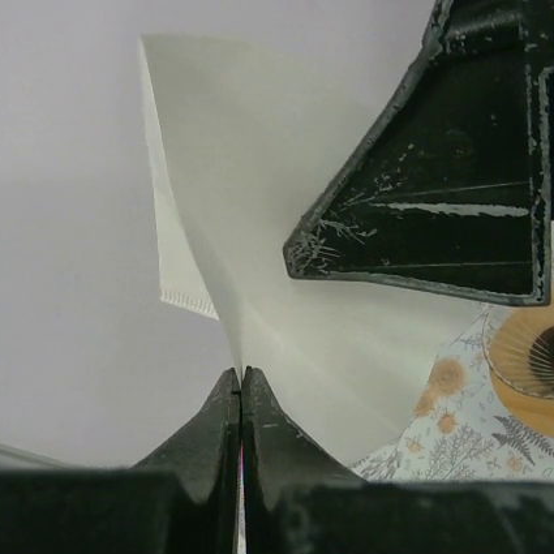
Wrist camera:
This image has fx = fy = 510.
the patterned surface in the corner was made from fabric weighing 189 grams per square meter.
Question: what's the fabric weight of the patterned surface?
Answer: it's 189 grams per square meter.

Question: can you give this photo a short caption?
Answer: gripper pinching a sheet of pale paper

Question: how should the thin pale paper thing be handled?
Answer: pinch it gently by the edge so it doesn't crumple or tear.

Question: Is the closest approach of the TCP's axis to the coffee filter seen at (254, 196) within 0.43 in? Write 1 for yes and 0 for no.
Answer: 0

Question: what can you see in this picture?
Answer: black gripper parts, white paper filter, floral-patterned surface, round tan object

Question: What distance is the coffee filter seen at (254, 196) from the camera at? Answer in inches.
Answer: ~6.8 in

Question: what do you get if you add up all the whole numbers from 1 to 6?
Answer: they add up to 21.

